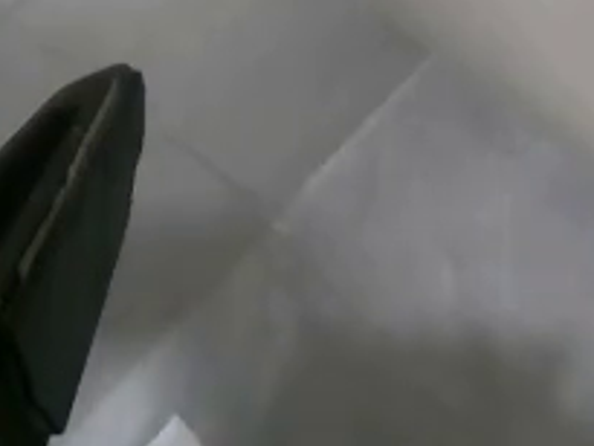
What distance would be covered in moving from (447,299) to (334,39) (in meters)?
0.255

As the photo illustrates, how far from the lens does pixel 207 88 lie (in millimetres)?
763

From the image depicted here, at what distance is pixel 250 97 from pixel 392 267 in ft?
0.715

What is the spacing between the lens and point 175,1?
67.5 cm

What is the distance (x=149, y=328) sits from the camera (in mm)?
955

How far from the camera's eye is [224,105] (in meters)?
0.789

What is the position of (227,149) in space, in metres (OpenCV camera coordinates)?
(-0.057, -0.066, 0.835)

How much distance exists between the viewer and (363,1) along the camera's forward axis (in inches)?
30.68

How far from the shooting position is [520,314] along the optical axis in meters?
0.817

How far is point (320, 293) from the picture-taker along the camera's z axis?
36.55 inches

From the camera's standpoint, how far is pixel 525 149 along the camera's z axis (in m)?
0.862

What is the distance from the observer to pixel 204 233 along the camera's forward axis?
0.899 meters

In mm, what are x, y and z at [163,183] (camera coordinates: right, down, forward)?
(-109, -35, 828)

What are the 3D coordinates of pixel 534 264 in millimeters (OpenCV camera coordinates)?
(210, 37, 822)
